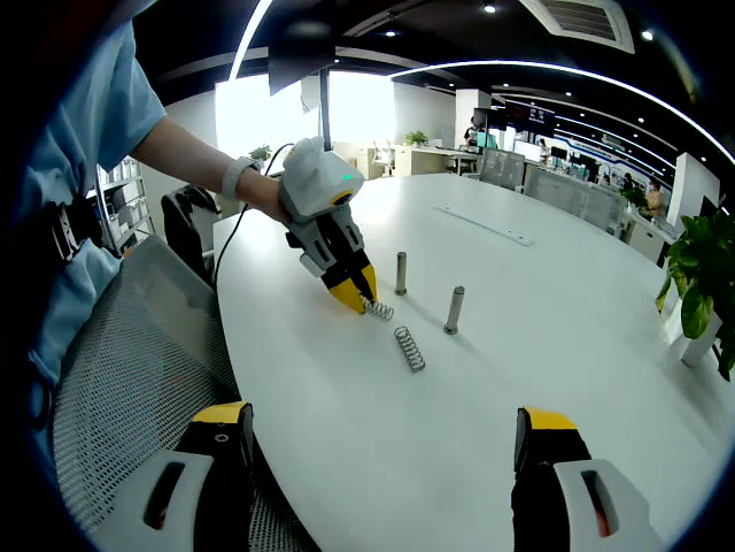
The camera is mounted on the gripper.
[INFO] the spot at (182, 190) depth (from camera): 0.902 m.
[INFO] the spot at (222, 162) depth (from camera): 0.223 m.
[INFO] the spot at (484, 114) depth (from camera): 2.758 m.
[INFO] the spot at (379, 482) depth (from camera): 0.144 m.
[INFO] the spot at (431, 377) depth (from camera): 0.223 m.
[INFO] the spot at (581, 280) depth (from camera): 0.353 m.
